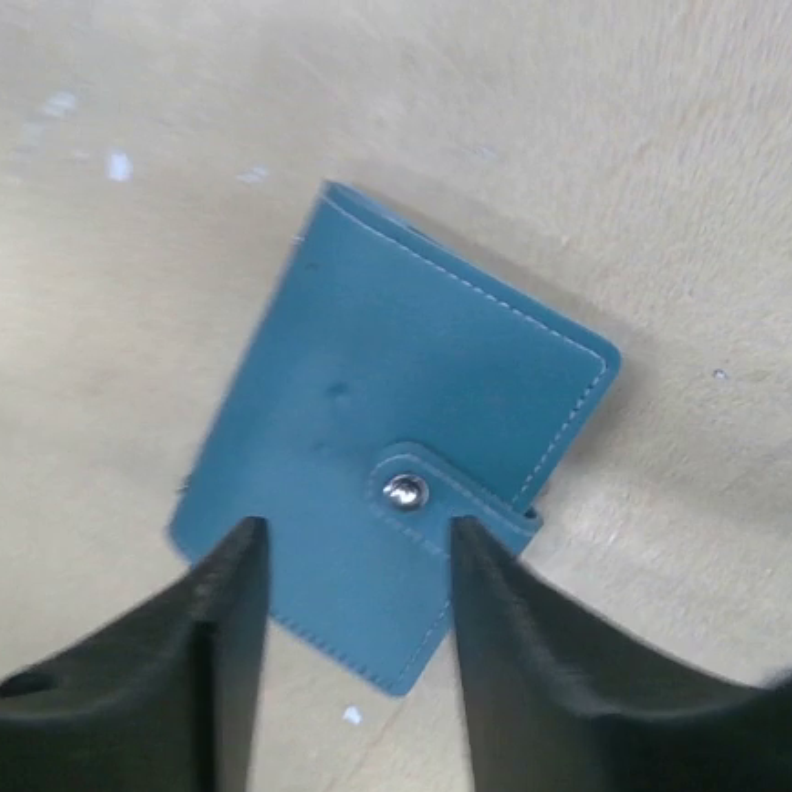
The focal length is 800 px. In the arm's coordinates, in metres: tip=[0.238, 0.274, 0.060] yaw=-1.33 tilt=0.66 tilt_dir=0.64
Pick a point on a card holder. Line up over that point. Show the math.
Card holder: pixel (418, 387)
Going straight down, the gripper lands at: (405, 474)
Offset right in the image ≈ 0.002 m
Offset up in the image ≈ 0.019 m
Image right, in the arm's axes = (cos(yaw), sin(yaw)) = (cos(-1.33), sin(-1.33)) = (0.238, -0.971)
Image up, in the arm's axes = (-sin(yaw), cos(yaw)) = (0.971, 0.238)
Move = offset right * image right + offset up * image up = 0.002 * (0.238, -0.971) + 0.019 * (0.971, 0.238) = (0.019, 0.003) m
Goal = tip + move = (0.238, 0.274) + (0.019, 0.003) = (0.257, 0.277) m
Distance to move = sqrt(0.019^2 + 0.003^2) = 0.019 m
Lined up to begin with (within 0.02 m)? 0.019 < 0.02, so yes
